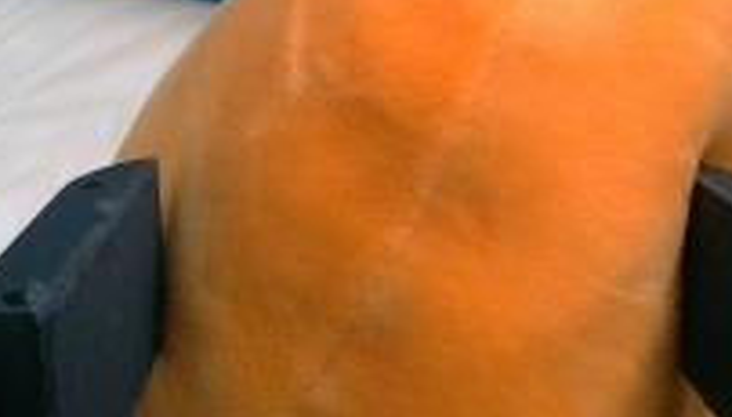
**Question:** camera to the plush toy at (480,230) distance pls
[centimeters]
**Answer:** The plush toy at (480,230) sits about 8.1 centimeters away.

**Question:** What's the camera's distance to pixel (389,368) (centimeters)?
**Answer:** It's 8.2 centimeters away.

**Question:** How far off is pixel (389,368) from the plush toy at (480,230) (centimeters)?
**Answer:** Roughly 1.7 centimeters.

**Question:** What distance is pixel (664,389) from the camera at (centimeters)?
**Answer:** 9.0 centimeters from the camera.

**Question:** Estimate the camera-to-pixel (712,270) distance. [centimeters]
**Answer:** It's roughly 8.6 centimeters from the lens.

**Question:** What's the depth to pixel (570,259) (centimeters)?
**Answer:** Approximately 8.3 centimeters.

